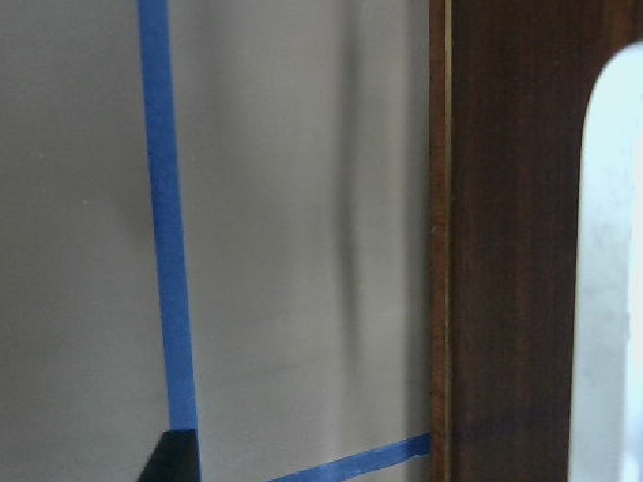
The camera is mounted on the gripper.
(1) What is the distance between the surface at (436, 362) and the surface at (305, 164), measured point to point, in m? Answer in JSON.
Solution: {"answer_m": 0.109}
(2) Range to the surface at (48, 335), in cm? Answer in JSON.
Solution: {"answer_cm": 21.3}
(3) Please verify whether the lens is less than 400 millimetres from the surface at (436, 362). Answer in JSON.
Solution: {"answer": true}
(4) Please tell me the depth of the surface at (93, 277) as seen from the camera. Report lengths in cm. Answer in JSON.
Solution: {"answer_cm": 21.7}
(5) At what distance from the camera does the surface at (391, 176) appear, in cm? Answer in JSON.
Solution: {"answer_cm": 26.4}
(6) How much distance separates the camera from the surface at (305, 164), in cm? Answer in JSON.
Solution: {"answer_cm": 24.6}
